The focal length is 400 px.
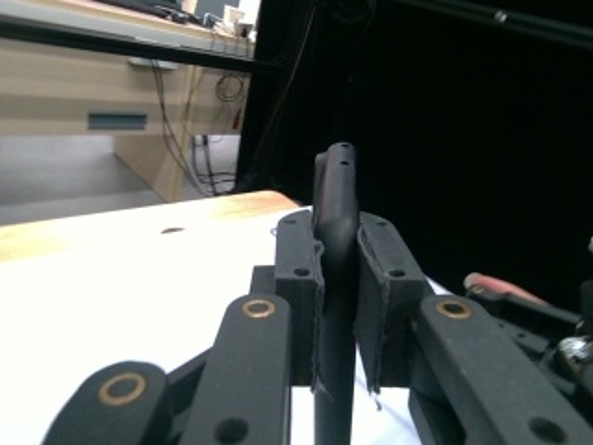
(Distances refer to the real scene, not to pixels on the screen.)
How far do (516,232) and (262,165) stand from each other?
0.902 m

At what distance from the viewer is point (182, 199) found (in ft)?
5.963

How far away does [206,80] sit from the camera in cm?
161.3

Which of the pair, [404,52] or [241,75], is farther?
[241,75]

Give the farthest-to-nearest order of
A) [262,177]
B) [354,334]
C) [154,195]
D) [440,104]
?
1. [154,195]
2. [262,177]
3. [440,104]
4. [354,334]

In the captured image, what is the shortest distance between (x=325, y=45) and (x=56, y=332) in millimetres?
1347

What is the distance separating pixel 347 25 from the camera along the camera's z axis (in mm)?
1409

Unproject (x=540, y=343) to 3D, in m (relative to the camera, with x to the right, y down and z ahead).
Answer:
(0.114, 0.057, 0.189)

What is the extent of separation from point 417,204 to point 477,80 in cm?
41.0

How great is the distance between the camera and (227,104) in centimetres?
173.9

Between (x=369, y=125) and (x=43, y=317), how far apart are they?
4.191ft

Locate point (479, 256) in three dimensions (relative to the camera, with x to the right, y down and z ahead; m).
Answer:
(0.550, 0.103, 1.217)

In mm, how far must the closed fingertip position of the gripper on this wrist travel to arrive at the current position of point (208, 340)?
276

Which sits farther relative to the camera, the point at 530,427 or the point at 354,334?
the point at 354,334

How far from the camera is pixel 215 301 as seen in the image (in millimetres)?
405

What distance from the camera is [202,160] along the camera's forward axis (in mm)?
1829

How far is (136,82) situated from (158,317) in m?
1.291

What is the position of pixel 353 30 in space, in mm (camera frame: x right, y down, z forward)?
(199, -677, 1418)

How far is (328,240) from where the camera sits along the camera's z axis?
0.098m

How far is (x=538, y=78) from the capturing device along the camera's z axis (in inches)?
40.97

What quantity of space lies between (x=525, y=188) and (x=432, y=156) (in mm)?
286

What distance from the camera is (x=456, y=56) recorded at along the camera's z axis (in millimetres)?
1186

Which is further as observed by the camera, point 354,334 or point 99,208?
point 99,208

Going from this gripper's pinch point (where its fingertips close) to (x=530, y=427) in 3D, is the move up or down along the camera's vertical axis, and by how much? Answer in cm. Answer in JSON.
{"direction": "down", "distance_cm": 1.7}

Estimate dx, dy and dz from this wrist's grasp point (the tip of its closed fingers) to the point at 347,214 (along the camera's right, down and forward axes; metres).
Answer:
(0.005, -0.010, -0.007)

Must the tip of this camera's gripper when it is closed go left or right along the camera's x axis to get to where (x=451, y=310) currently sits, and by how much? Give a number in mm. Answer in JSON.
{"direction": "right", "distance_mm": 20}

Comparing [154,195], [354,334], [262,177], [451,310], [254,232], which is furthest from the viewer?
[154,195]
